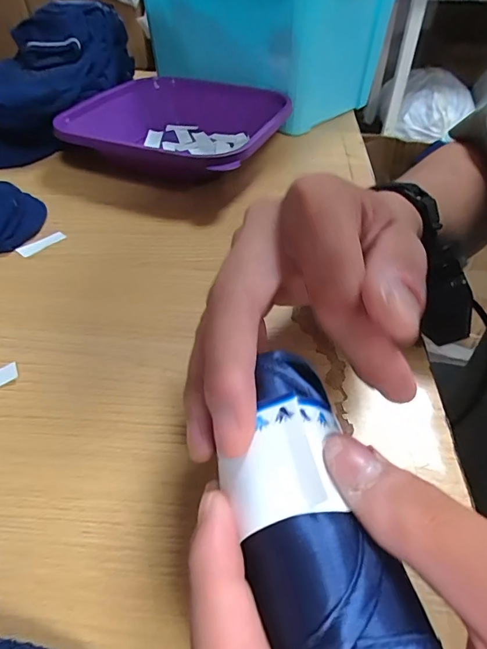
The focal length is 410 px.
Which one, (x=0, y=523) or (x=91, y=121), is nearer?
(x=0, y=523)

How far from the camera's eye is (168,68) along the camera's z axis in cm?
60.0

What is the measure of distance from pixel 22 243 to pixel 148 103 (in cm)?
23.7

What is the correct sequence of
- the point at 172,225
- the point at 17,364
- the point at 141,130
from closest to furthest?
the point at 17,364 < the point at 172,225 < the point at 141,130

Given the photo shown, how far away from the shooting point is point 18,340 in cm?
23.6

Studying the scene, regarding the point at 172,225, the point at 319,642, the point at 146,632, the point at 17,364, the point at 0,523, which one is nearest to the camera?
the point at 319,642

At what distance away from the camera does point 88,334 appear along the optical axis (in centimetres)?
24.1

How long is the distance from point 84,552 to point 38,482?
3.9 centimetres

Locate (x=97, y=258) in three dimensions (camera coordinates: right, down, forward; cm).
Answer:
(-10.3, -4.7, 29.3)

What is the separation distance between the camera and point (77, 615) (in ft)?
0.48

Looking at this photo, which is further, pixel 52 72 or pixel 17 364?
pixel 52 72

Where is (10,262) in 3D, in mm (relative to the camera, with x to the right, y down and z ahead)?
(-160, -43, 286)

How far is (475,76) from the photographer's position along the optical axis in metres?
2.27

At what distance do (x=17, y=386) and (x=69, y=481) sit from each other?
0.210 feet

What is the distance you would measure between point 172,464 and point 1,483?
0.07 metres

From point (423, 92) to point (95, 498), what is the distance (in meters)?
2.44

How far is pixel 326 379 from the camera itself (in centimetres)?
21.9

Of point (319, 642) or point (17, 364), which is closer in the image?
point (319, 642)

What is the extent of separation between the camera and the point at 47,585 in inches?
5.95

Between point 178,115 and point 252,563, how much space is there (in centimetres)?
45.4

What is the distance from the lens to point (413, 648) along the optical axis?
8.7 centimetres

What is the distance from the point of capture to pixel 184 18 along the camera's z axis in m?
0.50

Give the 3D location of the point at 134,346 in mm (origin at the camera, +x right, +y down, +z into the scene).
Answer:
(-62, 13, 234)
